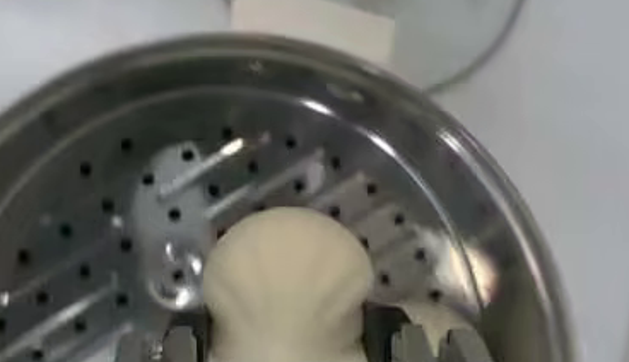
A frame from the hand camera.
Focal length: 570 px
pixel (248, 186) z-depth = 30.5 cm.
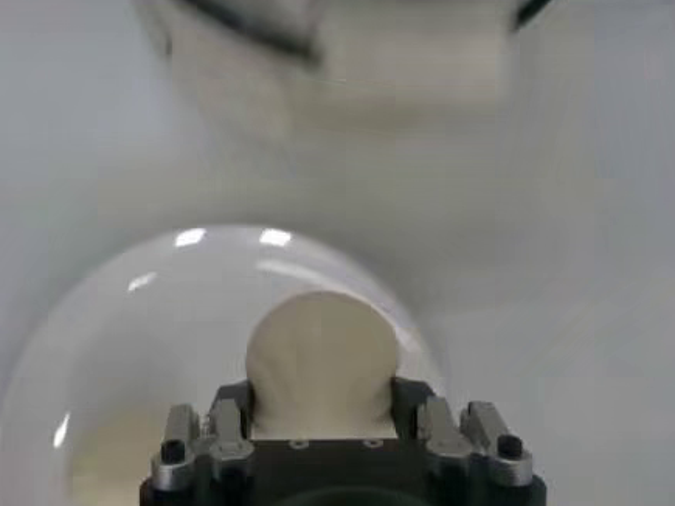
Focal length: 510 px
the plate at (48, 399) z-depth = 32.9 cm.
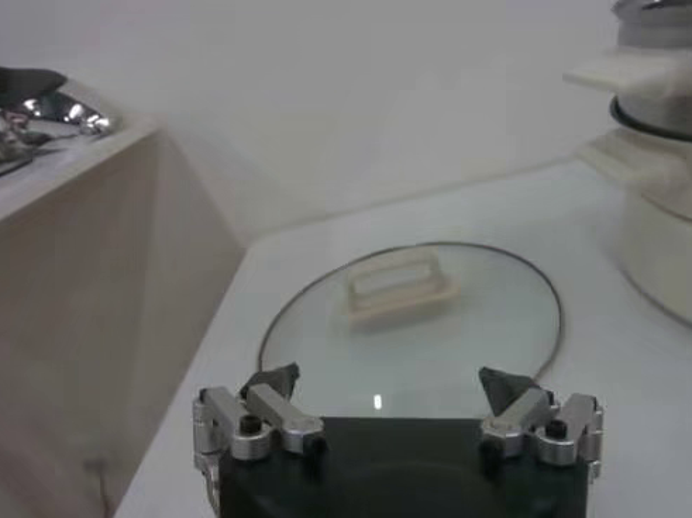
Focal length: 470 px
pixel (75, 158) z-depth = 50.7 cm.
